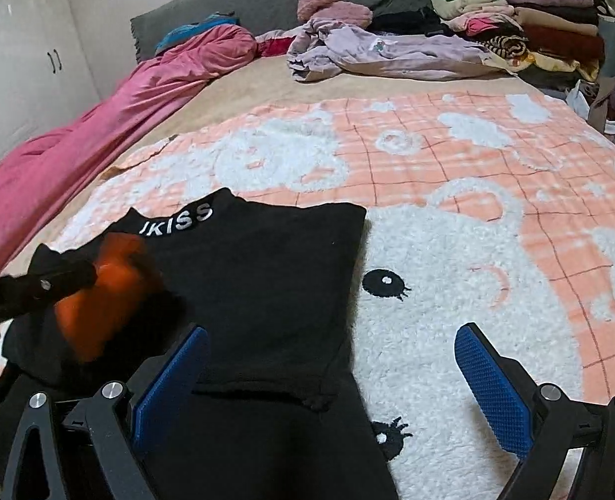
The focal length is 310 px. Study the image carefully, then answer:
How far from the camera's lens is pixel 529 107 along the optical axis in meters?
0.401

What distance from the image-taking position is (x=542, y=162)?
0.916 ft

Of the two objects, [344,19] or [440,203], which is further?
[344,19]

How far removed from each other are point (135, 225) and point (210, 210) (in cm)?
10.3

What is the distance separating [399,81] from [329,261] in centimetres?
59.2

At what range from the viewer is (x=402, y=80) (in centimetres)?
61.2

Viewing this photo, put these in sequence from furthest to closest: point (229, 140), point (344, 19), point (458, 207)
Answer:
point (344, 19)
point (229, 140)
point (458, 207)

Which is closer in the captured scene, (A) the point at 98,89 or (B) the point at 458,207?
(B) the point at 458,207

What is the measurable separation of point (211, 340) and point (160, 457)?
0.091 m

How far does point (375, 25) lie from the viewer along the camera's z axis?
1.302 meters

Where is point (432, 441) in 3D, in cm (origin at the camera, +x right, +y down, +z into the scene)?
(6.3, 10.0, 12.6)

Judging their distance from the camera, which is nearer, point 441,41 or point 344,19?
point 441,41

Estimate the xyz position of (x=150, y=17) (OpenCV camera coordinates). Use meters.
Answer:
(-1.201, -1.682, 1.526)

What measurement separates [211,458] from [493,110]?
0.580 meters

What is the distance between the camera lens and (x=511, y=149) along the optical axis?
0.308m

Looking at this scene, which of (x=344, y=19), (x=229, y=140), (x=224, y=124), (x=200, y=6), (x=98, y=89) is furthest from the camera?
(x=98, y=89)

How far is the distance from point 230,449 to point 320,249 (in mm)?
153

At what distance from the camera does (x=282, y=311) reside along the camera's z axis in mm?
201

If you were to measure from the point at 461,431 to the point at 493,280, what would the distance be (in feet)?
0.371

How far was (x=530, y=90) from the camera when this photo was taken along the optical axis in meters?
0.493

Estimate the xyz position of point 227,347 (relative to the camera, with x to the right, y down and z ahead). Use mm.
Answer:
(-53, 64, 190)

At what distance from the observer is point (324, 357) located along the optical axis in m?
0.168

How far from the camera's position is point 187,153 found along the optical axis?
1.677 ft
